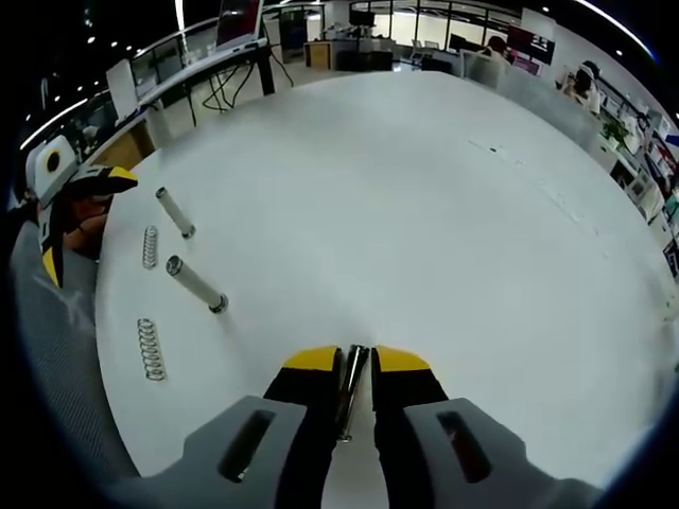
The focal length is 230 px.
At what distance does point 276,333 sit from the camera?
13.0 centimetres

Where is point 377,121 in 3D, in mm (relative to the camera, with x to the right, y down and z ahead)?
(45, -201, 306)

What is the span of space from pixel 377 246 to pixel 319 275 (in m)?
0.05

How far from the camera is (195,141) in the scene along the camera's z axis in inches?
12.64

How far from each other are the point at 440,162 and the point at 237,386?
0.954 ft

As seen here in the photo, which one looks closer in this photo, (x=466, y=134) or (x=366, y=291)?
(x=366, y=291)

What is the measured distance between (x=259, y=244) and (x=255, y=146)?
0.18 meters

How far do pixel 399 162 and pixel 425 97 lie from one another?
1.105 ft

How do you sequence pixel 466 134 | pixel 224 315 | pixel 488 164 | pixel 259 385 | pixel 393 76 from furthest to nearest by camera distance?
pixel 393 76, pixel 466 134, pixel 488 164, pixel 224 315, pixel 259 385

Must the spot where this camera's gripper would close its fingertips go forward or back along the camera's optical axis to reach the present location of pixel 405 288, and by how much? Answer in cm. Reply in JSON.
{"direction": "forward", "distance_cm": 2.1}

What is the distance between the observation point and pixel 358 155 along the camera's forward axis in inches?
9.56

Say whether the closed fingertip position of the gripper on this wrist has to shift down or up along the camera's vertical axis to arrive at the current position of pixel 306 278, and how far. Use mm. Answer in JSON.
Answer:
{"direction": "up", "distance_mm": 43}

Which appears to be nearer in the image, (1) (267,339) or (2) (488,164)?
(1) (267,339)

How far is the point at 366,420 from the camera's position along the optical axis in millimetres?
98

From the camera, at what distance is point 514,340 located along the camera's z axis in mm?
118

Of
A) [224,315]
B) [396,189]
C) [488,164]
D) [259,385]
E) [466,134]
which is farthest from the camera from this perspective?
[466,134]

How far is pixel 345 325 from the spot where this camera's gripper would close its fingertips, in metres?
0.02

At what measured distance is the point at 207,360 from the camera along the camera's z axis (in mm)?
117

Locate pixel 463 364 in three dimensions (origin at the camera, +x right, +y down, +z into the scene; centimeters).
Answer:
(7.2, 7.1, 11.4)

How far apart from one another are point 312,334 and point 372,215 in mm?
107

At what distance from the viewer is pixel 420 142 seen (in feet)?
0.87

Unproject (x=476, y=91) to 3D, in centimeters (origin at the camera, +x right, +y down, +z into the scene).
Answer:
(44.8, -55.5, 53.7)

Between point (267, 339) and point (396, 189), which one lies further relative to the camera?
point (396, 189)

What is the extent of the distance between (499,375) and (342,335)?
110mm

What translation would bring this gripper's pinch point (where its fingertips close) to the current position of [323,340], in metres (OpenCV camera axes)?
(-0.019, -0.007, 0.003)

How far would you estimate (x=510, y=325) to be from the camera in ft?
0.41

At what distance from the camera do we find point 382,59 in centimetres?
337.2
